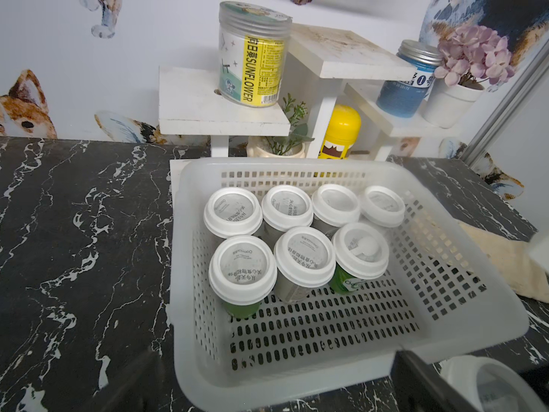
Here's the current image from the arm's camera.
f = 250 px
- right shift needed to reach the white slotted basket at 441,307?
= Yes
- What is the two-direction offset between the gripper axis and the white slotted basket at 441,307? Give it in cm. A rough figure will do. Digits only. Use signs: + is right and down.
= (22, 16)
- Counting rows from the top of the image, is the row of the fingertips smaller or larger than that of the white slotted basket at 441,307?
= Larger
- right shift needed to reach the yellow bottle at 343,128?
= Yes
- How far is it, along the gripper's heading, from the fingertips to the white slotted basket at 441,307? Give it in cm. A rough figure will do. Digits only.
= 19
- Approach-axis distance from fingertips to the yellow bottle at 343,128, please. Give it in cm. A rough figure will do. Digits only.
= 38
